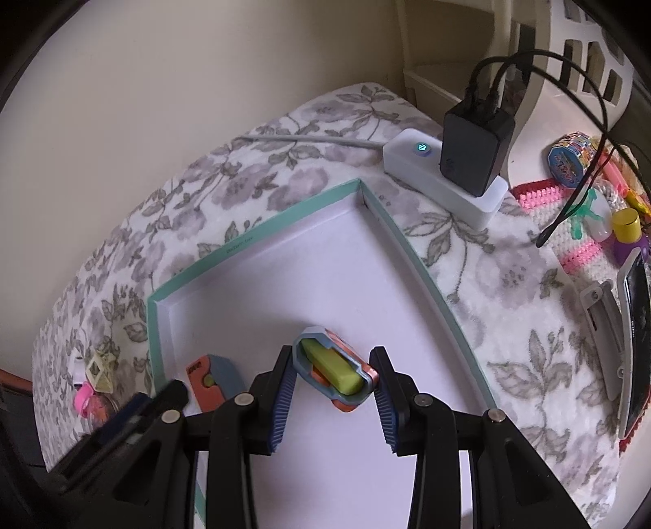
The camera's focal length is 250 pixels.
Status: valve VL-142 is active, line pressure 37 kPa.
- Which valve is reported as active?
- The active valve is VL-142.
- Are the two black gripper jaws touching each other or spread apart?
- Spread apart
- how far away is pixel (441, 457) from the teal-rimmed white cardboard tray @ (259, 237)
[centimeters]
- ~19cm.
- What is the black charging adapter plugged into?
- A white power strip
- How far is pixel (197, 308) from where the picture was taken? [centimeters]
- ~21cm.
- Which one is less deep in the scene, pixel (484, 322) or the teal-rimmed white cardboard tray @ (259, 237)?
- Pixel (484, 322).
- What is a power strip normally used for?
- Supplying electricity to several devices
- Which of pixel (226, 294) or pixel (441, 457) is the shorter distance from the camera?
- Pixel (441, 457).
